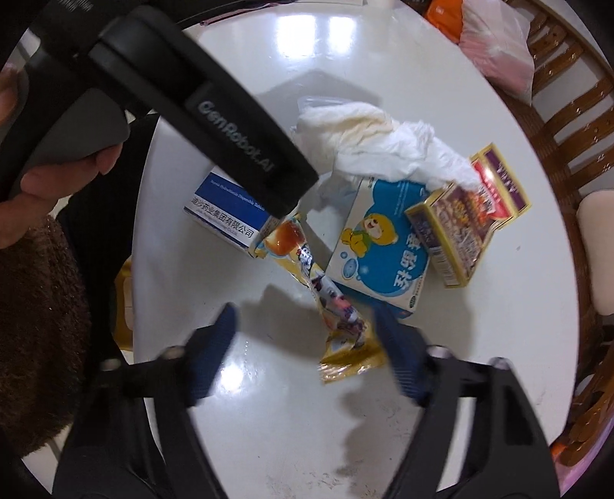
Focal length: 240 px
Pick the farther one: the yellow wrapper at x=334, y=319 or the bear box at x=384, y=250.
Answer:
The bear box
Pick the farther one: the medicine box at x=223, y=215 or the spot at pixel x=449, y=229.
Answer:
The medicine box at x=223, y=215
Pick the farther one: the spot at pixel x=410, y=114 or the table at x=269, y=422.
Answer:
The spot at pixel x=410, y=114
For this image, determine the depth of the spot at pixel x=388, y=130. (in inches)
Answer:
5.2 in
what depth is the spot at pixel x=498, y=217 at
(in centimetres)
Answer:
13.3 cm
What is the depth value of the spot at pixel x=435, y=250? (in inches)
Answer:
4.9 in
